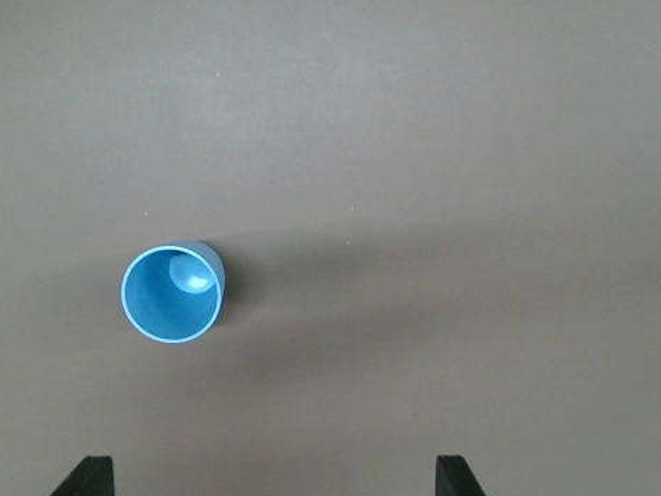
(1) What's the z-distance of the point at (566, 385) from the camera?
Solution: 22.7 inches.
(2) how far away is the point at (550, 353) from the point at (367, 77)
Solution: 13.2 inches.
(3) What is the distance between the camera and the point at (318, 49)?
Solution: 19.3 inches.
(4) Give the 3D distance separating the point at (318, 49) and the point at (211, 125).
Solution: 4.6 inches.
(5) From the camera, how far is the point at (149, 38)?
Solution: 18.8 inches.
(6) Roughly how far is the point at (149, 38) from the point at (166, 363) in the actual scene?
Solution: 12.1 inches.
